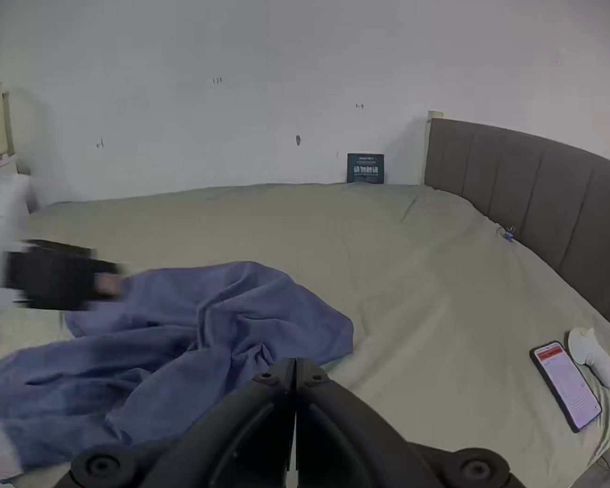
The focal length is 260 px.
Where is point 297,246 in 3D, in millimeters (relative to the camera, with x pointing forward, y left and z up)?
(583, 16, -6)

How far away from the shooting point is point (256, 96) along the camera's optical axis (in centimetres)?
98.2

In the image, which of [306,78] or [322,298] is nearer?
[322,298]

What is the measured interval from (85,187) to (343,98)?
1.360 meters

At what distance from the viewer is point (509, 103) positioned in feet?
3.357

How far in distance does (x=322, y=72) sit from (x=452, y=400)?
1151 mm

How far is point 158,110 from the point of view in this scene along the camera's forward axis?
954 mm

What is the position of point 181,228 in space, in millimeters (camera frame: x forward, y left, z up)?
(688, 343, 45)

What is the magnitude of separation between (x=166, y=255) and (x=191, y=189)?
2.225 feet

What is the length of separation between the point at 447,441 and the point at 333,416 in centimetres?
27.1

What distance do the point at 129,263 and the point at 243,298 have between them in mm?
358

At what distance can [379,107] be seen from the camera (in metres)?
1.043

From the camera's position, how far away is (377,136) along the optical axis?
3.620 ft

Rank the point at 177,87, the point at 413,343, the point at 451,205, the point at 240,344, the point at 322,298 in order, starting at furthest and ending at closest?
1. the point at 177,87
2. the point at 451,205
3. the point at 322,298
4. the point at 413,343
5. the point at 240,344

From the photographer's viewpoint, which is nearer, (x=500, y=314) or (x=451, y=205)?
(x=500, y=314)

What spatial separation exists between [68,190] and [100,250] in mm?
952

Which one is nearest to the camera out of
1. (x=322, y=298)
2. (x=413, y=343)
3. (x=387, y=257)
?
(x=413, y=343)

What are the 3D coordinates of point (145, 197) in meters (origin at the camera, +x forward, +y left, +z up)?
(1.000, 0.687, 0.202)

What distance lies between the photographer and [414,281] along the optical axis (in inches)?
18.07

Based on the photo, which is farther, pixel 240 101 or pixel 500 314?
pixel 240 101

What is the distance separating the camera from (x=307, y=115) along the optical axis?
104.2 cm

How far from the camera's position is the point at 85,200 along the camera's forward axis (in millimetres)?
1084

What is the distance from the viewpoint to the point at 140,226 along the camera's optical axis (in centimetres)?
70.4
